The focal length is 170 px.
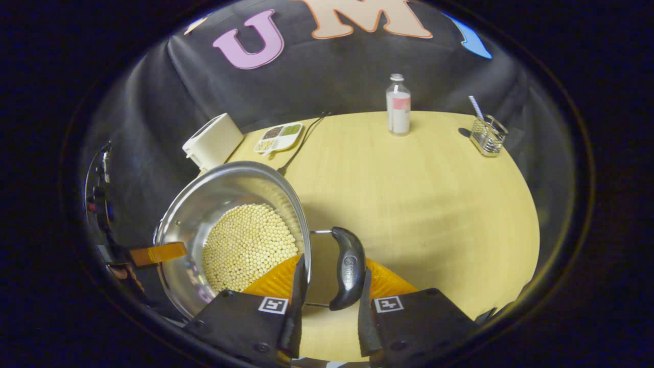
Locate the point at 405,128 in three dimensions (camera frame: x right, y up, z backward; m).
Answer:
(0.214, 0.189, -0.392)

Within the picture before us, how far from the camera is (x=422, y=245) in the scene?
0.741ft

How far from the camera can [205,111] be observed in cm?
62.4

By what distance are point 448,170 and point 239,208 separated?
0.440 metres

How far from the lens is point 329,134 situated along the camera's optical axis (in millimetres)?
495

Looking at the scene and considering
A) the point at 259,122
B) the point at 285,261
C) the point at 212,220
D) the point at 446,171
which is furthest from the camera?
the point at 259,122

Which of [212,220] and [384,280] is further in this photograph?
[212,220]

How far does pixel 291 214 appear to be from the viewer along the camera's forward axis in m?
0.200

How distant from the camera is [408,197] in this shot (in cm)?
29.4

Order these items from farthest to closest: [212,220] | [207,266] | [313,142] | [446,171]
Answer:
[313,142], [446,171], [212,220], [207,266]

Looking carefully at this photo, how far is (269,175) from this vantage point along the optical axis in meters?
0.182

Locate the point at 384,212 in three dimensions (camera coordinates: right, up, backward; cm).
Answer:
(10.4, -5.1, -28.8)

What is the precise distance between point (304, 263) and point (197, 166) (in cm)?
76.6

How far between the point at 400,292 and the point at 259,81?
788mm

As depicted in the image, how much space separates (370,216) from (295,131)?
412 millimetres

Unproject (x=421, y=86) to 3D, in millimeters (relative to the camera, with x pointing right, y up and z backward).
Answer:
(341, 421, -418)

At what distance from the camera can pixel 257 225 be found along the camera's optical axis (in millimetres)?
224

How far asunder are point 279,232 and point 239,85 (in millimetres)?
739

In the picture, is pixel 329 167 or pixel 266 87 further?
pixel 266 87

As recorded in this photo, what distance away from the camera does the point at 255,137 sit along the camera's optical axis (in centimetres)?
61.5

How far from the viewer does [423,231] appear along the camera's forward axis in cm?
24.2

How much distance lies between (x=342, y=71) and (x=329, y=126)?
9.68 inches

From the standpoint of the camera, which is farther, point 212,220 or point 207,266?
point 212,220
